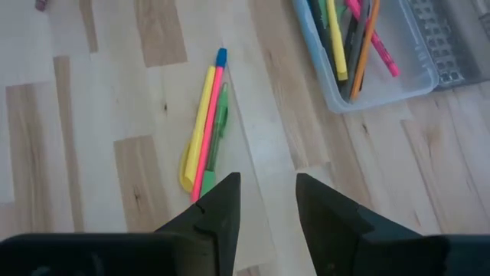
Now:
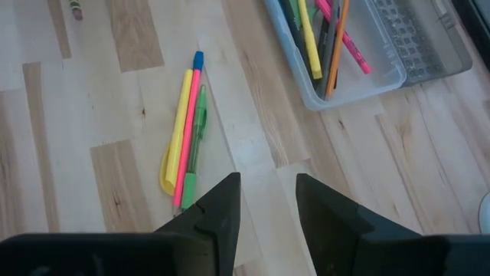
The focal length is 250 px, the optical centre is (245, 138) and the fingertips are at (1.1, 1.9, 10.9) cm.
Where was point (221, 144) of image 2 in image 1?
[241, 142]
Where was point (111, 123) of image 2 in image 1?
[134, 117]
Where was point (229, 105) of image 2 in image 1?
[250, 104]
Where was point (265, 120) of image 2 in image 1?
[286, 121]
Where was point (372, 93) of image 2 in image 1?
[399, 97]
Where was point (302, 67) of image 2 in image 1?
[328, 68]
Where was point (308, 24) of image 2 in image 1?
[336, 22]
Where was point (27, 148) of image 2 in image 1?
[55, 140]
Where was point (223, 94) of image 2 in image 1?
[244, 92]
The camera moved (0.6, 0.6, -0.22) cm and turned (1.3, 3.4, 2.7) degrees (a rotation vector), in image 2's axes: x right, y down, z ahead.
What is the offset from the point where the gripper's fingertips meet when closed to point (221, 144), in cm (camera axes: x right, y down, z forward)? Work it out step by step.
Match in image 1: (241, 142)
Lens distortion: small
Without the rotation = (241, 142) rotated by (-1.3, -3.4, -2.7) degrees = (226, 148)
Disparity in x = 226 − 221 = 5 px, too small to triangulate
Depth ≈ 27.2 cm
Right of the camera = (x − centre x) × depth / focal length = (221 − 245) × 27.2 / 250 = -2.6 cm
Down from the camera = (y − centre y) × depth / focal length = (144 − 138) × 27.2 / 250 = 0.7 cm
Offset = (right, down, depth) − fingertips = (-2.6, 0.7, 27.2) − (1.1, 1.9, 10.9) = (-3.7, -1.2, 16.3) cm
Would the fingertips close on that exact spot? no
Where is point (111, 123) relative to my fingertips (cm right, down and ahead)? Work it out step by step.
Match in image 1: (134, 117)
Lens distortion: small
Without the rotation = (134, 117) rotated by (-1.3, -3.4, -2.7) degrees = (115, 128)
Disparity in y = 128 − 123 = 5 px, too small to triangulate
Depth ≈ 25.2 cm
Right of the camera = (x − centre x) × depth / focal length = (111 − 245) × 25.2 / 250 = -13.5 cm
Down from the camera = (y − centre y) × depth / focal length = (123 − 138) × 25.2 / 250 = -1.5 cm
Offset = (right, down, depth) − fingertips = (-13.5, -1.5, 25.2) − (1.1, 1.9, 10.9) = (-14.6, -3.4, 14.3) cm
Would the fingertips close on that exact spot? no
